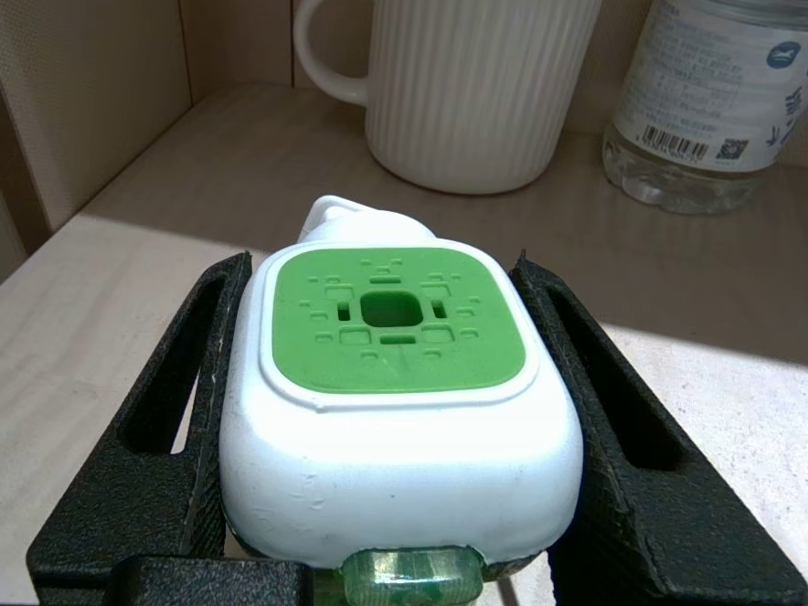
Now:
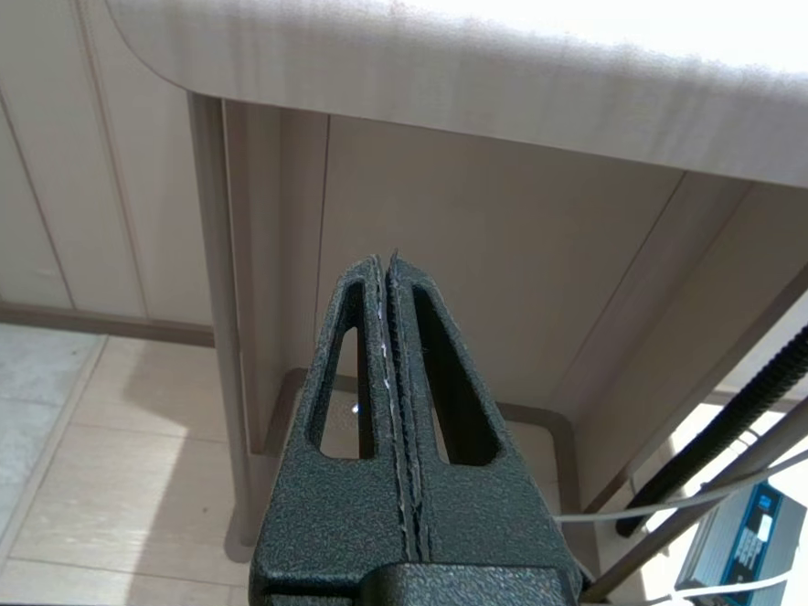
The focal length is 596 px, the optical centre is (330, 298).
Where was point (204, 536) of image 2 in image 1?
out of view
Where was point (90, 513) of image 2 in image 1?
out of view
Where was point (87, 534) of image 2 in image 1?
out of view
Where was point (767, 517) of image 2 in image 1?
out of view
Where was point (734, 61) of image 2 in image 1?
out of view
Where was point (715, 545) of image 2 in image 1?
out of view
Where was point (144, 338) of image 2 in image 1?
hidden
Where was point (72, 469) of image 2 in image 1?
out of view
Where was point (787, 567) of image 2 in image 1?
out of view
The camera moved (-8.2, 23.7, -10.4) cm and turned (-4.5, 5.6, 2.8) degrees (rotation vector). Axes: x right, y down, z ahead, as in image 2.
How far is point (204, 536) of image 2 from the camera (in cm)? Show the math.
Match in image 1: out of view, so can't triangulate
Depth by eye ≈ 78.6 cm
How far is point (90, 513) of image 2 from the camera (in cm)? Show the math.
Match in image 1: out of view, so can't triangulate
Depth by eye ≈ 78.9 cm
